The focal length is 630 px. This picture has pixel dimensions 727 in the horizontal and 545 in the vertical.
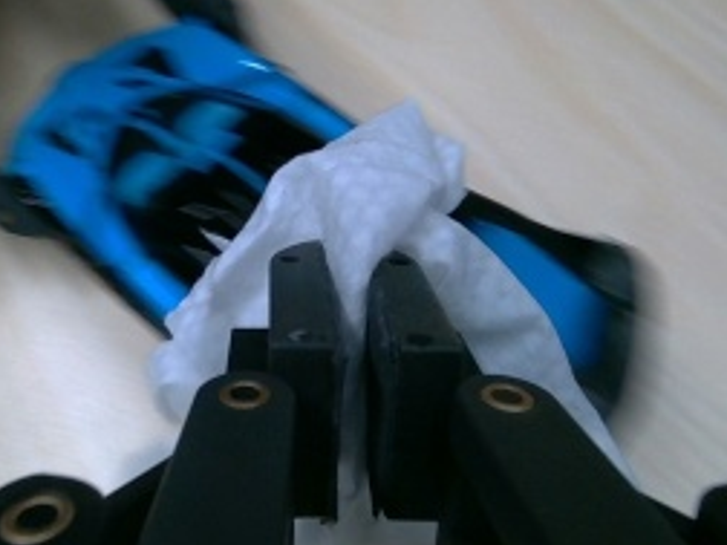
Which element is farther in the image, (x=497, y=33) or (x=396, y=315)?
(x=497, y=33)

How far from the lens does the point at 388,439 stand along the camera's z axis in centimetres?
7.7

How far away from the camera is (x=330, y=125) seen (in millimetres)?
144

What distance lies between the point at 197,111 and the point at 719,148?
13.2cm

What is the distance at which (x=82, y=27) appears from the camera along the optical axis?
18.2cm

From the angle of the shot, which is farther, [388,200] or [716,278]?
[716,278]

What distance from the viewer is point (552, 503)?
57 mm

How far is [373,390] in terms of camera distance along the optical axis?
84 millimetres

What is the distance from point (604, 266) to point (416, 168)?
0.046 meters

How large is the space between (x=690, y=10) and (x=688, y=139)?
0.046m

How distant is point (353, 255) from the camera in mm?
99

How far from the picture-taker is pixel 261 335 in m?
0.086

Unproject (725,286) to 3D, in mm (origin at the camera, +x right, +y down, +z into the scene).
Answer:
(82, 3, 156)

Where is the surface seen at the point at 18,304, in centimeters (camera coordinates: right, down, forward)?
(-8.6, 0.8, 14.7)

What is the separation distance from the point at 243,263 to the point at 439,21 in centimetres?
11.7

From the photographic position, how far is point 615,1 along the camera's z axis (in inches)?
7.50

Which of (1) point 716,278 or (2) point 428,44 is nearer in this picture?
(1) point 716,278
